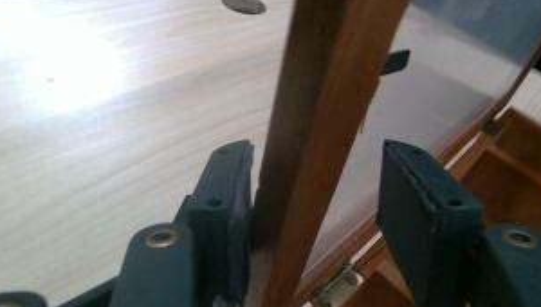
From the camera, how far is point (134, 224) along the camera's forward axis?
0.207 metres

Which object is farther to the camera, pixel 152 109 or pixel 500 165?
pixel 152 109

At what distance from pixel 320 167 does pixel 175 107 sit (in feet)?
0.744

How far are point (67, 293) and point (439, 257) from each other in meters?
0.166

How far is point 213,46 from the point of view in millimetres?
352

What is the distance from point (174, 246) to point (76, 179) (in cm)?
17.8

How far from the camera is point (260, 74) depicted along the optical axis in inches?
13.16

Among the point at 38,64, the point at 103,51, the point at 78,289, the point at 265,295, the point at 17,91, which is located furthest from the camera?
the point at 103,51

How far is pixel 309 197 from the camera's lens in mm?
75

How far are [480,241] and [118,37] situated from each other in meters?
0.330

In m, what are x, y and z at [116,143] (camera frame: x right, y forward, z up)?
(-0.096, 0.245, 0.006)

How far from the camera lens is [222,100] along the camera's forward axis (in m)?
0.299

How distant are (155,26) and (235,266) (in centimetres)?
32.5

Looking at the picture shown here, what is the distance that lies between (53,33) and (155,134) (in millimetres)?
141

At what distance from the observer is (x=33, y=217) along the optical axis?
0.651ft

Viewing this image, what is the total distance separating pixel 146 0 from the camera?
387 millimetres

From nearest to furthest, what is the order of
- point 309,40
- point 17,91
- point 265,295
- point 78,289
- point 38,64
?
point 309,40 → point 265,295 → point 78,289 → point 17,91 → point 38,64

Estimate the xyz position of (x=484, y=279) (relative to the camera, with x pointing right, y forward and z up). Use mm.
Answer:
(36, 64, -21)

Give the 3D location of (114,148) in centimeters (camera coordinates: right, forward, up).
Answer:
(-9.5, 24.1, 0.3)

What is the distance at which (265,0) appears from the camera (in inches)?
17.63

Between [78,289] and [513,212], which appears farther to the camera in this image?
[513,212]

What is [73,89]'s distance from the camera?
10.72 inches

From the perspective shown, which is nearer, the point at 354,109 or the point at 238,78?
the point at 354,109
